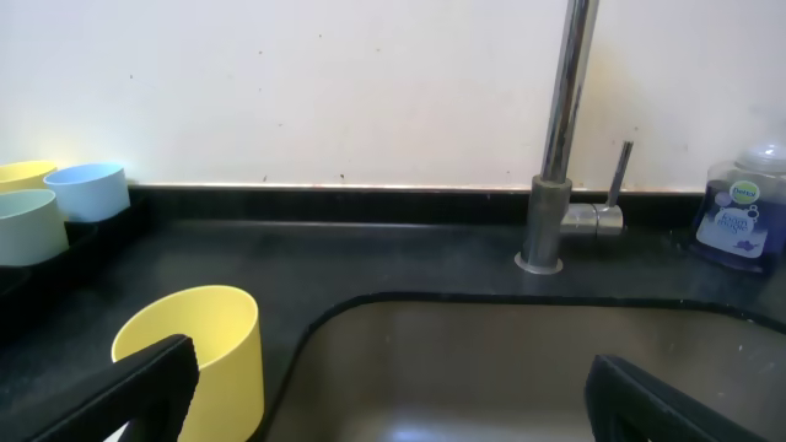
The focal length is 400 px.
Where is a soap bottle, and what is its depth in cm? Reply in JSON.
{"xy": [741, 219], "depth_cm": 38.9}
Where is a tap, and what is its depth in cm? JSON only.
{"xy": [558, 219], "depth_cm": 38.4}
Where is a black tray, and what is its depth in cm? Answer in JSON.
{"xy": [37, 284], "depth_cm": 34.9}
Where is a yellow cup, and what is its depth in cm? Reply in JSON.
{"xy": [209, 312], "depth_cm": 27.1}
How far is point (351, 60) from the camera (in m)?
0.447
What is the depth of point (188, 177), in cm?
52.2
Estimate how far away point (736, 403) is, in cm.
27.5
